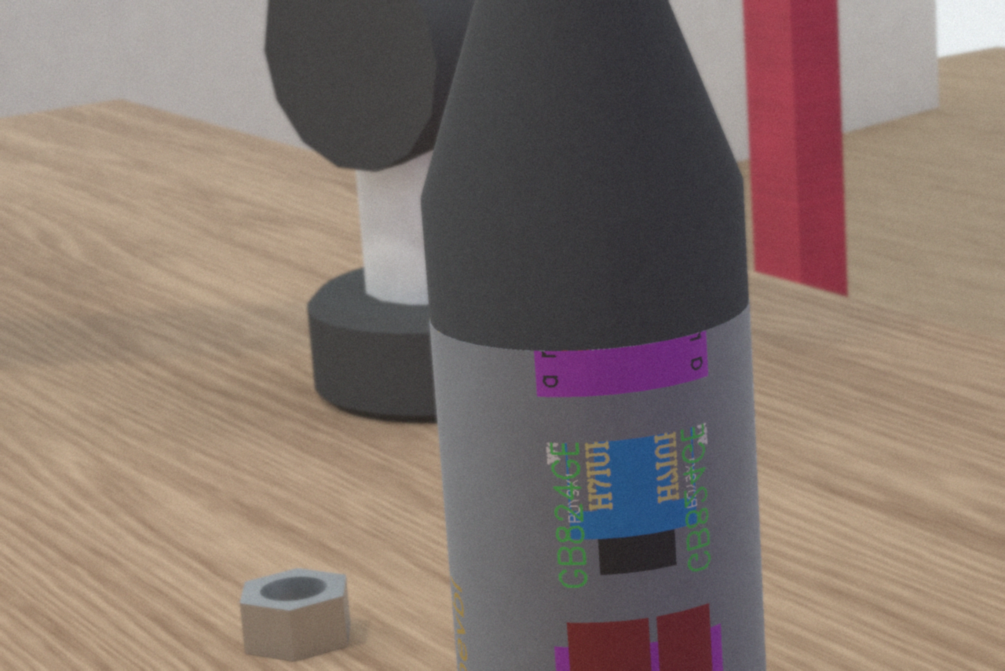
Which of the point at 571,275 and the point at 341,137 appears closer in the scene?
the point at 571,275

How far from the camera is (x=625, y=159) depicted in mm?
434

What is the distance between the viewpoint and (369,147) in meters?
0.781

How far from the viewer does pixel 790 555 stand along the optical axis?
658mm

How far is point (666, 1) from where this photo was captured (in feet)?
1.469

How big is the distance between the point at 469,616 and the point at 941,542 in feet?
0.746

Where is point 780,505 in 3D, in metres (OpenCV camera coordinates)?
(0.078, 0.048, 0.697)

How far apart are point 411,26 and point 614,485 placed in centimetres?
33.8

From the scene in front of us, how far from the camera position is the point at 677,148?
439 millimetres

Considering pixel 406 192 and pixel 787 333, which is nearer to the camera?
pixel 406 192

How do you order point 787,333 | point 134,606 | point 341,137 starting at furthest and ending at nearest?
point 787,333, point 341,137, point 134,606

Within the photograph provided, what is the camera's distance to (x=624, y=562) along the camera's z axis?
449 mm

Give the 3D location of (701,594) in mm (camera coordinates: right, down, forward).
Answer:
(36, 47, 456)

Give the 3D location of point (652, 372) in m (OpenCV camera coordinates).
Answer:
(0.027, 0.007, 0.441)

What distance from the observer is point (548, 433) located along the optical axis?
444 millimetres

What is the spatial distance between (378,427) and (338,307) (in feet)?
0.139

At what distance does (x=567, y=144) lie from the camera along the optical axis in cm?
43.4

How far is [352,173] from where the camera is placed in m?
1.201

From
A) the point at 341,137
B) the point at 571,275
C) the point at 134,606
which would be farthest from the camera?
the point at 341,137

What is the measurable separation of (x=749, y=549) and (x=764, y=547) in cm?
20.2

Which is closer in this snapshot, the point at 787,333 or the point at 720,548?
the point at 720,548

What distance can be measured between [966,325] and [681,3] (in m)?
1.448

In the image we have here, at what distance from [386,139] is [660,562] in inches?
13.64
